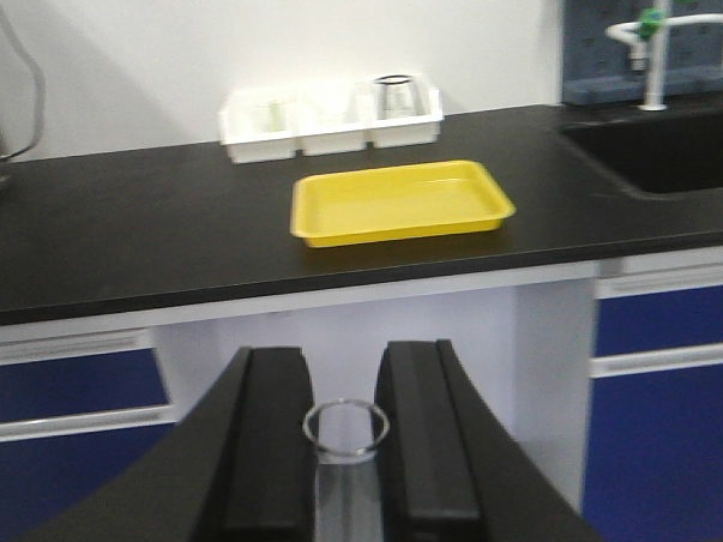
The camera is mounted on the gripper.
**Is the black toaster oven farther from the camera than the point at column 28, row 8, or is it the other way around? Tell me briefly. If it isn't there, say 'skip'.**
skip

**Depth to the yellow tray, please. Use a full sentence. If it isn't there, say 'skip'.**
Relative to the camera, the yellow tray sits at a depth of 1036mm.

**Point to the counter, then give the depth in millimetres. If it isn't there, say 'skip'.**
column 116, row 242, 978mm

